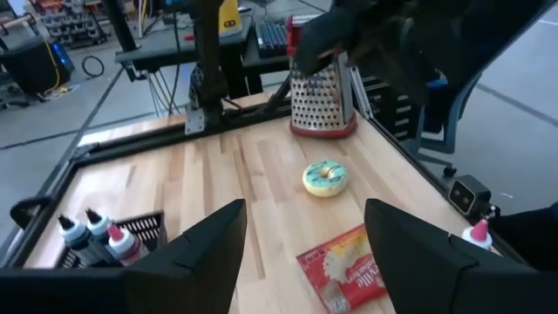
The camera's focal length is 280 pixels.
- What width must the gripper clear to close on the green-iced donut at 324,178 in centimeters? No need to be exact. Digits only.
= 8
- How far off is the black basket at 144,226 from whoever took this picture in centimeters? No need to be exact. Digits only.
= 47
